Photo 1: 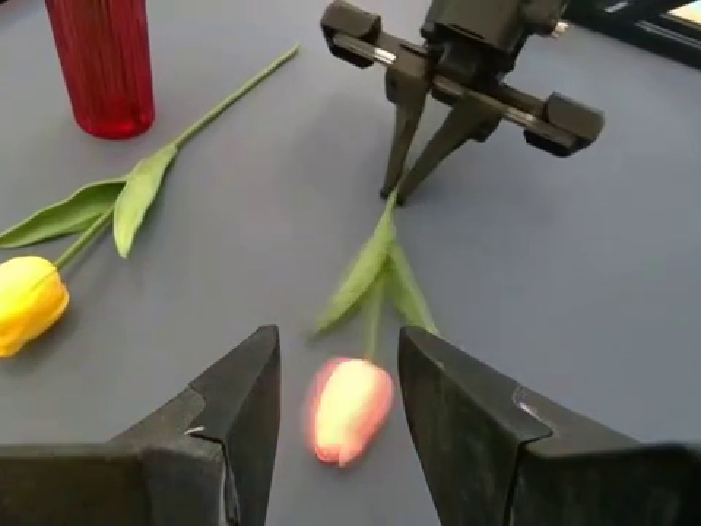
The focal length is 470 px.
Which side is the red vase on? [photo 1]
left

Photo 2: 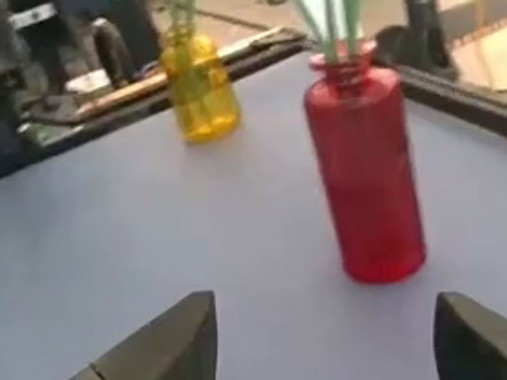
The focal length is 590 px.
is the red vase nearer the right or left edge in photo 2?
right

